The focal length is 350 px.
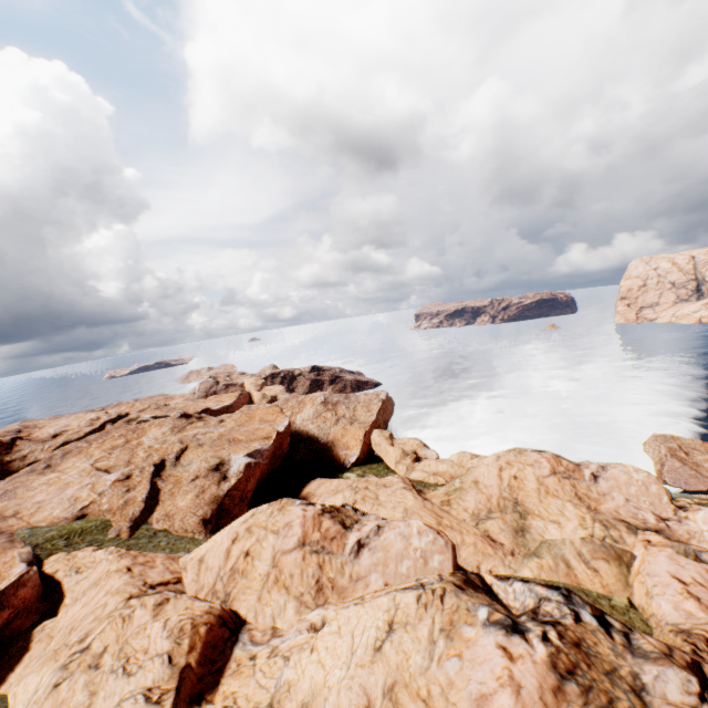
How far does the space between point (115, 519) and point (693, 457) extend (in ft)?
230

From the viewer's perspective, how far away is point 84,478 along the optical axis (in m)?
42.5

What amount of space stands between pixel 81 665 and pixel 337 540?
1393 centimetres

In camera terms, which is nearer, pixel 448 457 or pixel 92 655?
pixel 92 655

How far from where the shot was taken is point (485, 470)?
36594mm

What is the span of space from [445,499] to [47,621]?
103 feet

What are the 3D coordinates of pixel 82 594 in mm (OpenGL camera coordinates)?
(-17094, -15144, -22281)

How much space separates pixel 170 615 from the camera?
18.5m

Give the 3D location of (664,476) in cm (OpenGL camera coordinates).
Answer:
(3912, -1541, -4462)

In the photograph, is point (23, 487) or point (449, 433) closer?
point (23, 487)

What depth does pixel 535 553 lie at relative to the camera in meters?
26.3

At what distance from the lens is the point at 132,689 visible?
15.1 m

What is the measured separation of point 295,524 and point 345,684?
1268 centimetres

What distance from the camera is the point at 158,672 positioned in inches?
611

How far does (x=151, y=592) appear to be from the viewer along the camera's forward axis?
819 inches

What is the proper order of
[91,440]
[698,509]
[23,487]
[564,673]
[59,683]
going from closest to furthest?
1. [564,673]
2. [59,683]
3. [698,509]
4. [23,487]
5. [91,440]

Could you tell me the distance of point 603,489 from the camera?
33.0 m

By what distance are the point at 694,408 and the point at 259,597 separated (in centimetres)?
7968

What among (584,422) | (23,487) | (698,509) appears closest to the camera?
(698,509)

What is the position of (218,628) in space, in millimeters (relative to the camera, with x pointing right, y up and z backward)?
(-6837, -13869, -17859)

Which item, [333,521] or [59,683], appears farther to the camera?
[333,521]

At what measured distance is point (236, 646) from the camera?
17.4 meters

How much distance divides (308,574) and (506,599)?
11782 millimetres
